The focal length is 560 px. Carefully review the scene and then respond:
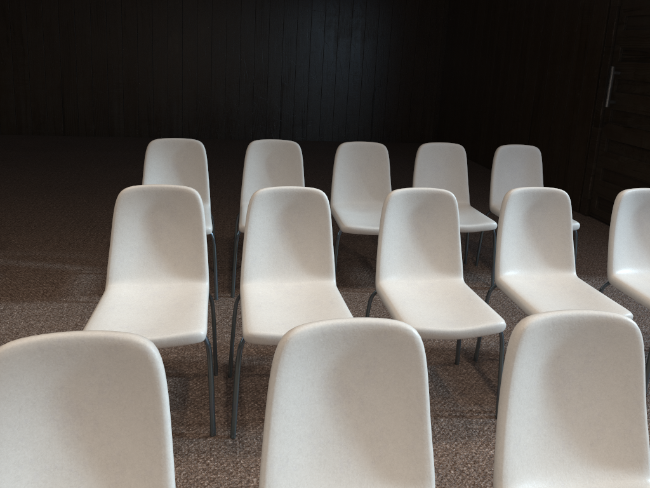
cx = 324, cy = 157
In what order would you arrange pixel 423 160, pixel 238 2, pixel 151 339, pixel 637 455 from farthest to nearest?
pixel 238 2, pixel 423 160, pixel 151 339, pixel 637 455

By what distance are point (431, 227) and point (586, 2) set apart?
13.2ft

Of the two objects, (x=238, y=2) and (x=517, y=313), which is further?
(x=238, y=2)

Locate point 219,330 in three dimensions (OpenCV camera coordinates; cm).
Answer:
(-57, 93, 300)

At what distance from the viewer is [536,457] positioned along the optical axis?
1.44m

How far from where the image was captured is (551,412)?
146 cm

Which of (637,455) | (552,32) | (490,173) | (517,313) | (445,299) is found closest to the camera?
(637,455)

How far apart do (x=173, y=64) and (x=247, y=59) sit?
1.11 m

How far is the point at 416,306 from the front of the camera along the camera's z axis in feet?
7.83

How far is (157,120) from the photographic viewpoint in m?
8.46

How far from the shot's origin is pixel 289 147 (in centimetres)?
372

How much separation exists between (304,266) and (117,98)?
6.61 meters

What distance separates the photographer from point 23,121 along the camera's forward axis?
8.12 m

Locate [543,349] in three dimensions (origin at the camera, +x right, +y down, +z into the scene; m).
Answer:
(0.56, 0.49, 1.43)

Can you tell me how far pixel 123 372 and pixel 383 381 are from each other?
610 mm

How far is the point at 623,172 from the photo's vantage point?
5.05 meters

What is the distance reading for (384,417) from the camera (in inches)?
54.0

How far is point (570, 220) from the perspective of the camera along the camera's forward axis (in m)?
2.79

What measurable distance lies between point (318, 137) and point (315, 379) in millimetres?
7677

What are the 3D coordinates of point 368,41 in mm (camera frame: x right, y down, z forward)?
(687, -1836, 8784)

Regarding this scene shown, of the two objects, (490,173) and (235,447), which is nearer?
(235,447)

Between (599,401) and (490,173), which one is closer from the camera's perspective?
(599,401)

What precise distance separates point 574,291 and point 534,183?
1556 mm
